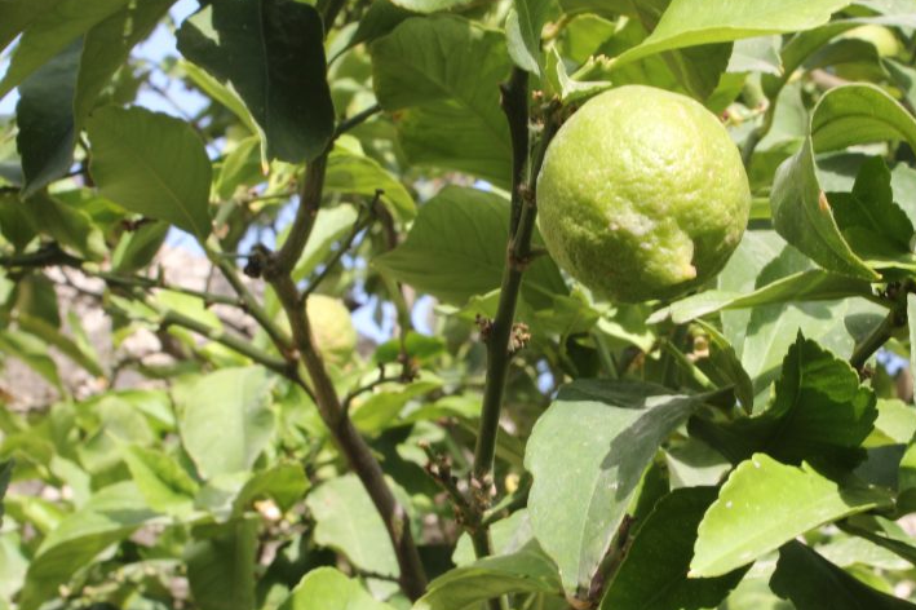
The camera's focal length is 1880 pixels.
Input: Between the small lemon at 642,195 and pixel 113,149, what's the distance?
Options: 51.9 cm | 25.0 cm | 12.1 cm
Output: 25.0 cm
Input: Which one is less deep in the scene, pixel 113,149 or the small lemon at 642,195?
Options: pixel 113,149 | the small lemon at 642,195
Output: the small lemon at 642,195
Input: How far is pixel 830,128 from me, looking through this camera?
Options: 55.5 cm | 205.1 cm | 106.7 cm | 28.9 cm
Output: 55.5 cm
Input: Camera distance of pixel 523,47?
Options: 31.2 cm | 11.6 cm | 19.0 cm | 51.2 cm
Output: 51.2 cm
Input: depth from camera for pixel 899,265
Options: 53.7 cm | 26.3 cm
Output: 53.7 cm
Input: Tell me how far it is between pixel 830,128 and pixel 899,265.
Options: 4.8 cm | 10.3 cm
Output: 4.8 cm
